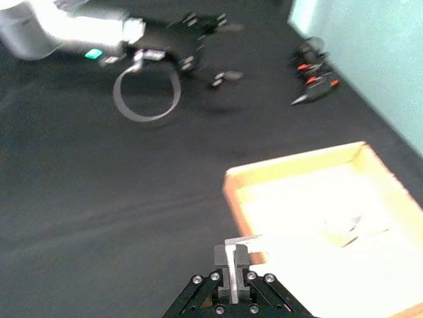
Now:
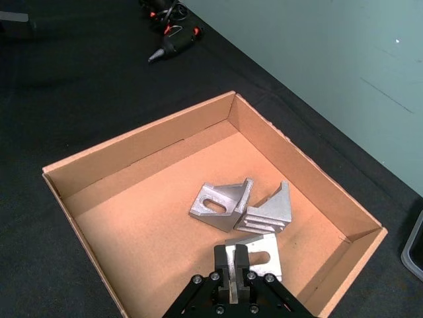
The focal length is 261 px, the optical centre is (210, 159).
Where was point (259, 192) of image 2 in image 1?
[370, 226]
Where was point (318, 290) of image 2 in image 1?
out of view
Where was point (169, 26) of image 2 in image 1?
[313, 78]
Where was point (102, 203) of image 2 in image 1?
[253, 201]
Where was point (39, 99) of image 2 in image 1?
[218, 121]
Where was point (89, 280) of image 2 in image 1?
hidden
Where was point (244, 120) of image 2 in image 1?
[367, 166]
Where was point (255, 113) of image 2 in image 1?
[379, 163]
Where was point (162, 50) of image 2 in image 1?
[304, 96]
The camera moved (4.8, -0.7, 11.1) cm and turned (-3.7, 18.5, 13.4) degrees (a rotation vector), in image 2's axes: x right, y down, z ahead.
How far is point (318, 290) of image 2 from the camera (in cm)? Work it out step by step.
Match in image 1: out of view, so can't triangulate
Depth ≈ 20.8 cm
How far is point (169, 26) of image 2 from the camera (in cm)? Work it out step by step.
Match in image 1: (313, 78)
Lens distortion: small
Without the rotation = (313, 78) rotated by (3.7, -18.5, -13.4) degrees = (204, 53)
Shift in x = 204 − 169 = 35 px
Pixels from centre = 204 − 210 = -6 px
Depth = (focal length × move right − pixels from centre × move ahead) ÷ shift = (261 × 4.8 − (-6) × 11.1) ÷ 35 = (1252.8 − (-66.6)) ÷ 35 = 1319.4 ÷ 35 = 37.7 cm
